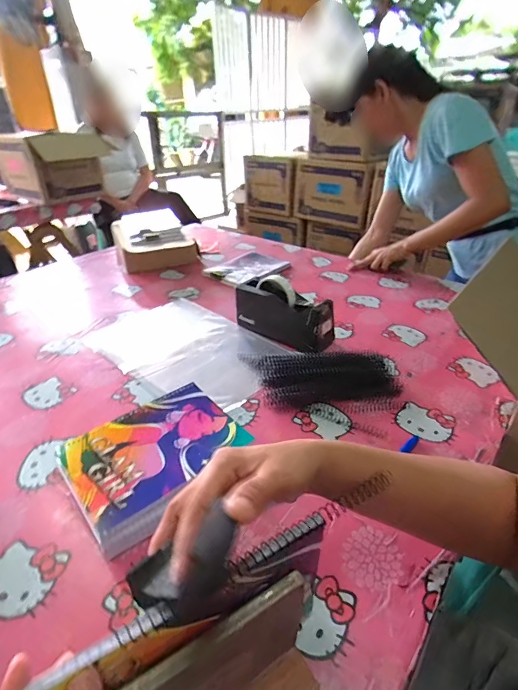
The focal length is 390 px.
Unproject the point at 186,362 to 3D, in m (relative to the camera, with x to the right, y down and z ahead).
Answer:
(-0.134, 0.033, 0.714)

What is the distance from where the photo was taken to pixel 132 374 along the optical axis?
0.686 m

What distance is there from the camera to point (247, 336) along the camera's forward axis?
0.792 m

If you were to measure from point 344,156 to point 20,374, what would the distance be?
166.0 centimetres

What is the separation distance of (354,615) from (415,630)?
0.180ft

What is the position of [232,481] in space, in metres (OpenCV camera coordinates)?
(-0.019, 0.095, 0.267)

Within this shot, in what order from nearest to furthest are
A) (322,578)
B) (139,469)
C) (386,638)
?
(386,638) → (322,578) → (139,469)

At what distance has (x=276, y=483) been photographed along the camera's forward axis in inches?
9.83

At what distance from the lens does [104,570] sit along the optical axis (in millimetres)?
401

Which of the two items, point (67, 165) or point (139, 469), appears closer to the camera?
point (139, 469)

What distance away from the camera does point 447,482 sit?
1.048 ft

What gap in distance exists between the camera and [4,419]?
23.32 inches

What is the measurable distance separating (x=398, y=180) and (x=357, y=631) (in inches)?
48.10

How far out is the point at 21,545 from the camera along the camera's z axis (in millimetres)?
425

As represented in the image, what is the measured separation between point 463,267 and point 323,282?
455 millimetres

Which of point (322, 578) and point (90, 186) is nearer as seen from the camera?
point (322, 578)

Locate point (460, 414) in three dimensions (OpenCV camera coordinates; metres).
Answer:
(0.308, 0.107, 0.588)

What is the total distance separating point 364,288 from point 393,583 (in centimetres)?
70.6

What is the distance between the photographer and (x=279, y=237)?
7.553 ft

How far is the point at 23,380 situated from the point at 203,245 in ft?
2.720

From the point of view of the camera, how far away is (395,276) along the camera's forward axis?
3.427 feet

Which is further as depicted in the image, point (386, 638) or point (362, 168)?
point (362, 168)

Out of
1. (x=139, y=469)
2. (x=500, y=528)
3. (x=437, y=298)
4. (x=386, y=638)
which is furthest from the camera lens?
(x=437, y=298)
